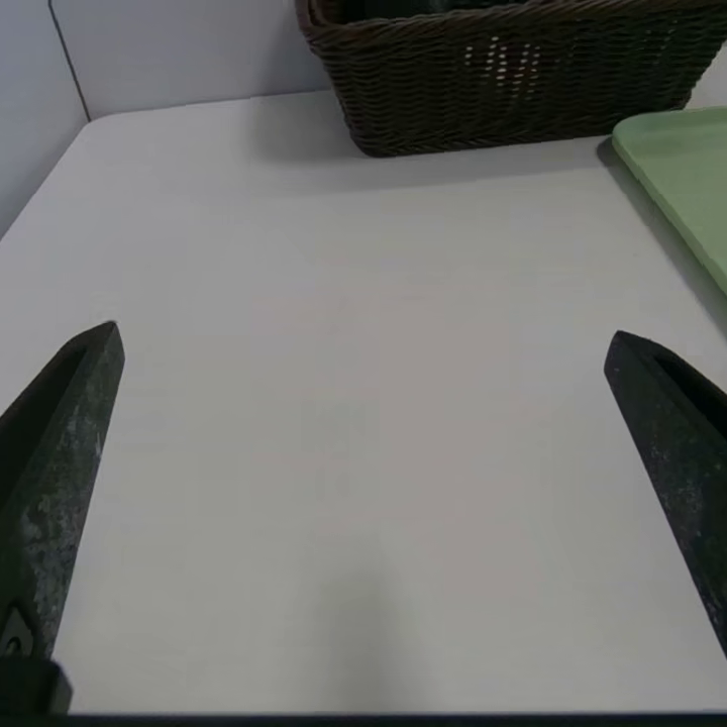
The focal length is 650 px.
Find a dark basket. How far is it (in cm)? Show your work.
Position in the image: (516, 82)
Edges: (329, 78), (699, 78)
Apparent size = 699 - 329 = 370 px
Physical size ~ 24.8 cm
Distance from the camera = focal length * physical size / apparent size = 650 * 24.8 / 370 = 43.6 cm
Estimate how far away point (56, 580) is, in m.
0.087
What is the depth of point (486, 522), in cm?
23.7
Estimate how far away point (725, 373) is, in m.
0.278
